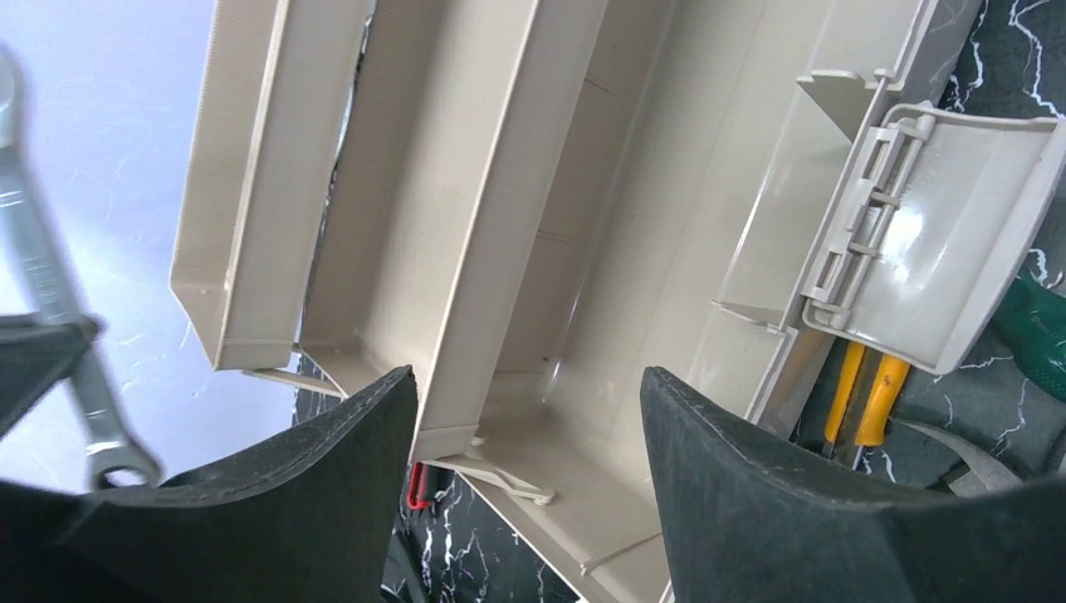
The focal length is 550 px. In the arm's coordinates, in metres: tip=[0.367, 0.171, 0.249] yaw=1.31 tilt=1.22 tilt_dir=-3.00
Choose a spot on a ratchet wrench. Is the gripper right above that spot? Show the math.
Ratchet wrench: at (116, 452)
Going straight down, the gripper lands at: (810, 384)
Offset right in the picture ≈ -0.244 m
Offset up in the picture ≈ -0.034 m
Picture right, in the arm's axes = (cos(yaw), sin(yaw)) = (cos(1.31), sin(1.31)) = (0.258, 0.966)
Picture up, in the arm's axes = (-sin(yaw), cos(yaw)) = (-0.966, 0.258)
Move = offset right · picture right + offset up · picture up = -0.244 · (0.258, 0.966) + (-0.034) · (-0.966, 0.258) = (-0.030, -0.244) m
New position = tip + move = (0.367, 0.171) + (-0.030, -0.244) = (0.337, -0.073) m
Distance to move = √((-0.030)² + (-0.244)²) = 0.246 m
Lined up (within 0.02 m)? 0.246 ≥ 0.02, so no
